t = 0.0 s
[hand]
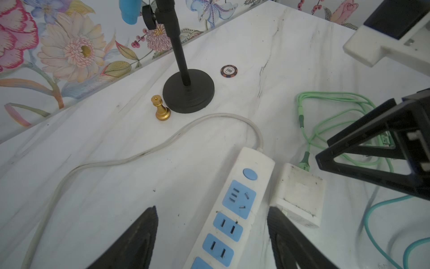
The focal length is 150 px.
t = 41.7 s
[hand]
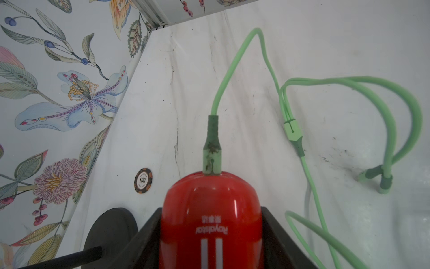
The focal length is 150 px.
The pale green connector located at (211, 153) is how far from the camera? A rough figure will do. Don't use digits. three inches
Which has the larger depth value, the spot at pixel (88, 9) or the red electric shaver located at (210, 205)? the spot at pixel (88, 9)
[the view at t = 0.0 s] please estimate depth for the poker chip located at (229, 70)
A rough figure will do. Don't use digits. fourteen inches
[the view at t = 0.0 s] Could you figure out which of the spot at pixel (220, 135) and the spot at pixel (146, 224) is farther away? the spot at pixel (220, 135)
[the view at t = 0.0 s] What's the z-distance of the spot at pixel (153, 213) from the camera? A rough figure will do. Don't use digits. four inches
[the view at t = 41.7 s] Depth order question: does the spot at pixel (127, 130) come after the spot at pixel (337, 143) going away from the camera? yes
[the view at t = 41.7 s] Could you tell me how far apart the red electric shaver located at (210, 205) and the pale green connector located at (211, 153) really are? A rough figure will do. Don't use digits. one inch
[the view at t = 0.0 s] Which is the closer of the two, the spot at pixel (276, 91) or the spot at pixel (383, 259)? the spot at pixel (383, 259)
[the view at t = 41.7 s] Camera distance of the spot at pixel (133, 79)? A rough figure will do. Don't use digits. fifteen inches
